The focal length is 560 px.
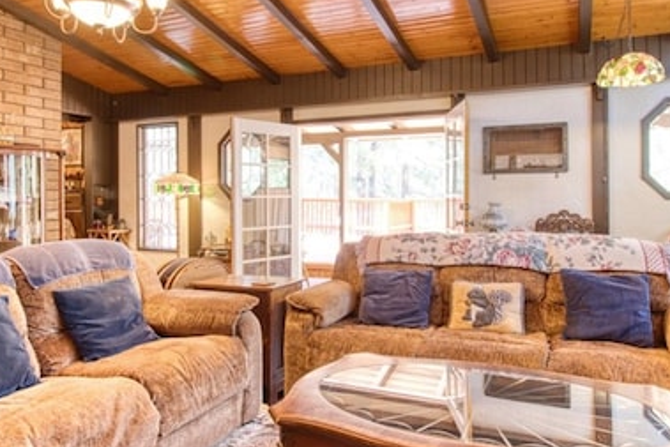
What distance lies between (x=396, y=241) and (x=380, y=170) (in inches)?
223

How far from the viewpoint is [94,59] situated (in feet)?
21.6

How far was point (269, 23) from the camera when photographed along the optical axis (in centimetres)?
556

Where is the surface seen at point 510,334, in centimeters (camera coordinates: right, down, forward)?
(91, 57, 293)

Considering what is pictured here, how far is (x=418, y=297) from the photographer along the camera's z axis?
3200mm

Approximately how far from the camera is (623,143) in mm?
5370

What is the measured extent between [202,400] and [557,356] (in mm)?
1608

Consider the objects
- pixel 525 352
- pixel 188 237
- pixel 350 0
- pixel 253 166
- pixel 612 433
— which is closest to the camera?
pixel 612 433

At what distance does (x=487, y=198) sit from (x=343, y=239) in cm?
332

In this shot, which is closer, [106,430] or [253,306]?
[106,430]

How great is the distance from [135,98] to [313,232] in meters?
3.38

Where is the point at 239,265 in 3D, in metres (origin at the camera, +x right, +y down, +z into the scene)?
(-0.96, 0.42, 5.71)

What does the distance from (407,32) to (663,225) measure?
120 inches

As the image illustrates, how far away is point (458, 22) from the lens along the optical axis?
5.20 metres

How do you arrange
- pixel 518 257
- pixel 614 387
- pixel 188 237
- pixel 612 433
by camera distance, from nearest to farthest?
pixel 612 433 → pixel 614 387 → pixel 518 257 → pixel 188 237

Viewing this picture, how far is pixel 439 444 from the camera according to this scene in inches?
59.6

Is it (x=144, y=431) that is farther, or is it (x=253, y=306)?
(x=253, y=306)

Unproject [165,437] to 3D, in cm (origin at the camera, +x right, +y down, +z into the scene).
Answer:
(-64, 81, 218)

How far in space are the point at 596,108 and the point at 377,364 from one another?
14.1ft

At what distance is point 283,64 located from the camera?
647 cm

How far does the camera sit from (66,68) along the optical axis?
711 cm

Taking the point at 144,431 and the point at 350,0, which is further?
the point at 350,0

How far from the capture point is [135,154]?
7.80m
